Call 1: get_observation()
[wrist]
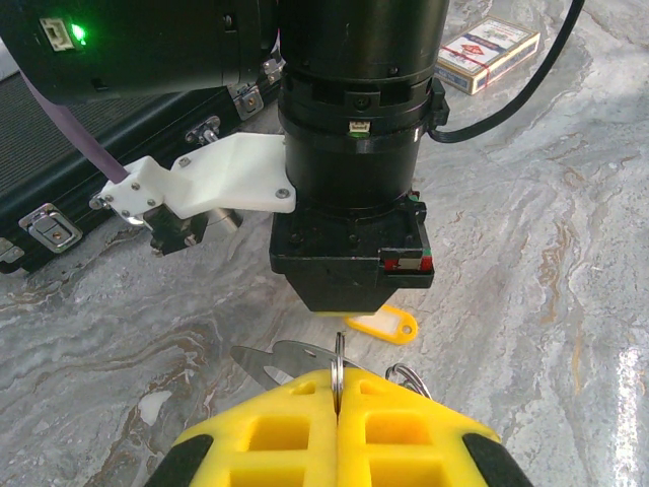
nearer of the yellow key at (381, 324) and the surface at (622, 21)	the yellow key at (381, 324)
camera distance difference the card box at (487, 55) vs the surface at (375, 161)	21.1 centimeters
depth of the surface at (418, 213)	16.8 centimeters
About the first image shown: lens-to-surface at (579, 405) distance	20.5 centimeters
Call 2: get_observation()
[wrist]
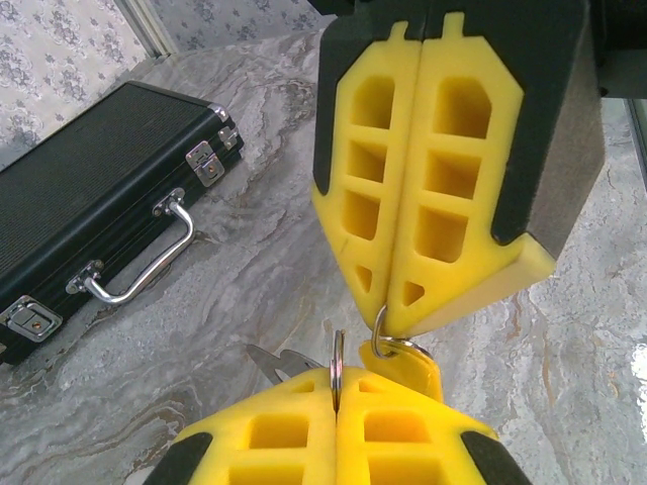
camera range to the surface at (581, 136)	7.1 centimeters
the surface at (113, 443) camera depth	26.3 centimeters
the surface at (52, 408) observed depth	29.4 centimeters
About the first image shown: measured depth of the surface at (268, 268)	28.8 centimeters
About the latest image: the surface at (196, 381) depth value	27.4 centimeters
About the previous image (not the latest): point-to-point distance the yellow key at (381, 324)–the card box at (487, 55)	27.0 centimeters
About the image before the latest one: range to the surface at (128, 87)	10.7 centimeters
